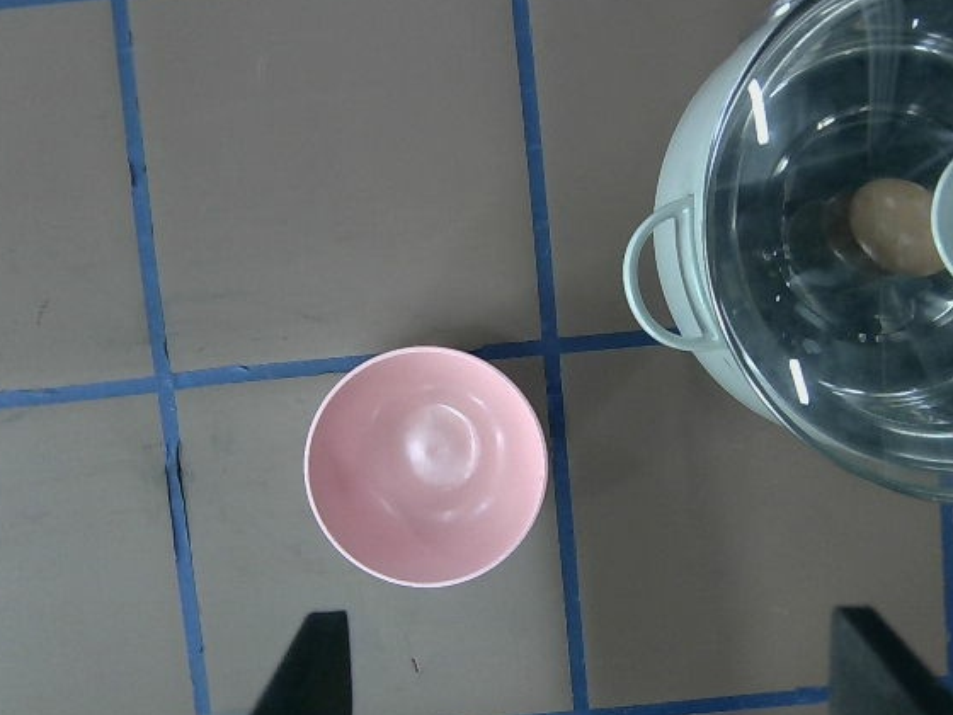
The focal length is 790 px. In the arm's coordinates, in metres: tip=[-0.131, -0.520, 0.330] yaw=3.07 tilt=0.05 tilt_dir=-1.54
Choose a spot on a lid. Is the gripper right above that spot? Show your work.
Lid: pixel (921, 51)
Where the gripper would land: (547, 409)
Error right in the picture ≈ 0.192 m
Error up in the picture ≈ 0.191 m
Picture right, in the arm's axes = (cos(yaw), sin(yaw)) = (cos(3.07), sin(3.07)) = (-0.997, 0.072)
Picture up, in the arm's axes = (-sin(yaw), cos(yaw)) = (-0.072, -0.997)
Move = error right * picture right + error up * picture up = 0.192 * (-0.997, 0.072) + 0.191 * (-0.072, -0.997) = (-0.205, -0.177) m
Target = tip + move = (-0.131, -0.520) + (-0.205, -0.177) = (-0.336, -0.697) m
Length of the move = sqrt((-0.205)^2 + (-0.177)^2) = 0.271 m
Lined up (within 0.02 m)? 0.271 >= 0.02, so no
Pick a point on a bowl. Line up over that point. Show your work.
Bowl: pixel (426, 465)
Where the gripper would land: (547, 409)
Error right in the picture ≈ -0.074 m
Error up in the picture ≈ -0.032 m
Picture right, in the arm's axes = (cos(yaw), sin(yaw)) = (cos(3.07), sin(3.07)) = (-0.997, 0.072)
Picture up, in the arm's axes = (-sin(yaw), cos(yaw)) = (-0.072, -0.997)
Move = error right * picture right + error up * picture up = -0.074 * (-0.997, 0.072) + (-0.032) * (-0.072, -0.997) = (0.076, 0.027) m
Target = tip + move = (-0.131, -0.520) + (0.076, 0.027) = (-0.055, -0.493) m
Length of the move = sqrt(0.076^2 + 0.027^2) = 0.081 m
Lined up already (within 0.02 m)? 0.081 >= 0.02, so no
